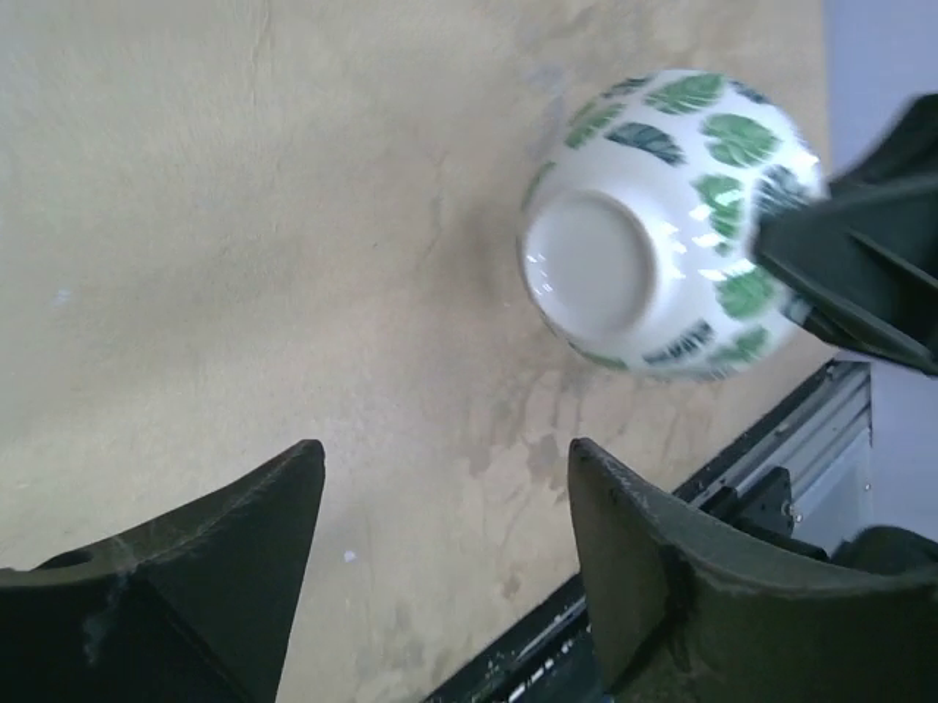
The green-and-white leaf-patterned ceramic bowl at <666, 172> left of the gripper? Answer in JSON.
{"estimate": false}

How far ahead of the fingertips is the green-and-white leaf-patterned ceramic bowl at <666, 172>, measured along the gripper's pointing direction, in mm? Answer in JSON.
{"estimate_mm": 82}

